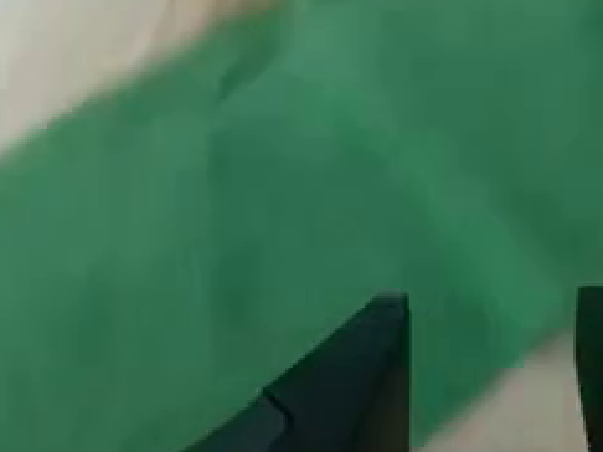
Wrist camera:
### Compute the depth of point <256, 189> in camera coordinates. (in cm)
17.1 cm

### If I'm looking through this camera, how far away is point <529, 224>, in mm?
158 mm

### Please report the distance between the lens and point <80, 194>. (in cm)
17.8 cm

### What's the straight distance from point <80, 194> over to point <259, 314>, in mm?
49 mm

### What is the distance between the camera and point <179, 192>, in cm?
17.4 cm

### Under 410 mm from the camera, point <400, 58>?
yes

